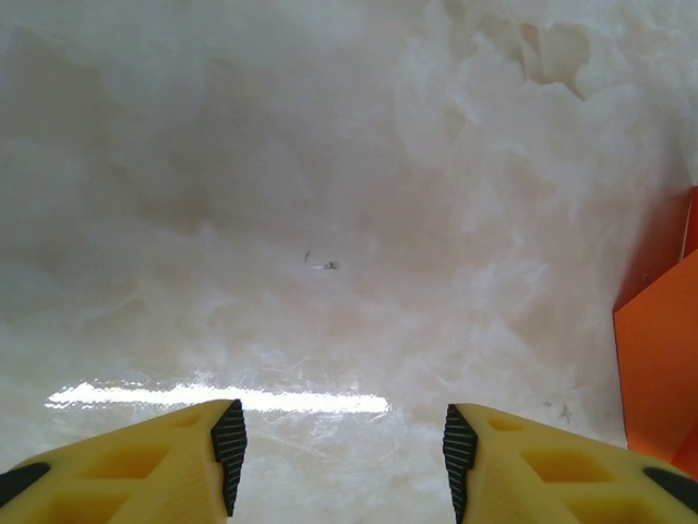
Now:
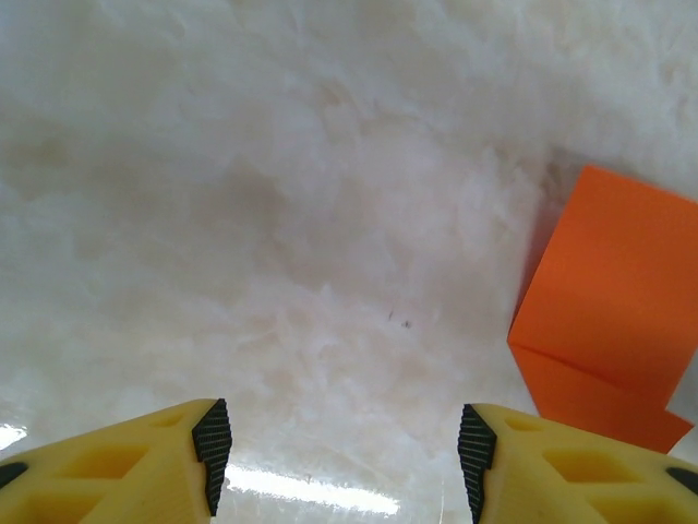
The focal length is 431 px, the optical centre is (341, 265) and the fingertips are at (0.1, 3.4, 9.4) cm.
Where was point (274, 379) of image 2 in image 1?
[149, 360]
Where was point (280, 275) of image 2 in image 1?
[131, 218]
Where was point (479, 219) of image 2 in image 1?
[427, 110]
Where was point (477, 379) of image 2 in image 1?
[433, 320]
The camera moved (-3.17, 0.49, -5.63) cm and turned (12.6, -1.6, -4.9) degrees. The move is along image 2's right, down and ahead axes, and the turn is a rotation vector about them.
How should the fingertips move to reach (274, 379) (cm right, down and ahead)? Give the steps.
Match in image 1: (149, 360)
Lens distortion: small
Without the rotation = (149, 360) rotated by (-12.6, 1.6, 4.9) degrees = (138, 446)
Disparity in x = 138 - 274 = -136 px
Pixels from centre = 138 - 341 = -203 px
Depth = (focal length * move right - pixels from centre * move ahead) / disparity = (431 * (-3.17) - (-203) * (-5.63)) / (-136) = (-1366.27 - 1142.89) / (-136) = -2509.16 / (-136) = 18.4 cm
Right of the camera = (x - centre x) * depth / focal length = (274 - 341) * 18.4 / 431 = -2.9 cm
Down from the camera = (y - centre y) * depth / focal length = (379 - 265) * 18.4 / 431 = 4.9 cm
From the fingertips = (right, down, depth) - fingertips = (-2.9, 4.9, 18.4) - (0.1, 3.4, 9.4) = (-3.0, 1.5, 9.0) cm
Between the fingers? no
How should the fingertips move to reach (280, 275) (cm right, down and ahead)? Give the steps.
Match in image 1: (131, 218)
Lens distortion: small
Without the rotation = (131, 218) rotated by (-12.6, 1.6, 4.9) degrees = (147, 296)
Disparity in x = 147 - 280 = -133 px
Pixels from centre = 147 - 341 = -194 px
Depth = (focal length * move right - pixels from centre * move ahead) / disparity = (431 * (-3.17) - (-194) * (-5.63)) / (-133) = (-1366.27 - 1092.22) / (-133) = -2458.49 / (-133) = 18.5 cm
Right of the camera = (x - centre x) * depth / focal length = (280 - 341) * 18.5 / 431 = -2.6 cm
Down from the camera = (y - centre y) * depth / focal length = (275 - 265) * 18.5 / 431 = 0.4 cm
From the fingertips = (right, down, depth) - fingertips = (-2.6, 0.4, 18.5) - (0.1, 3.4, 9.4) = (-2.7, -3.0, 9.1) cm
Between the fingers? no
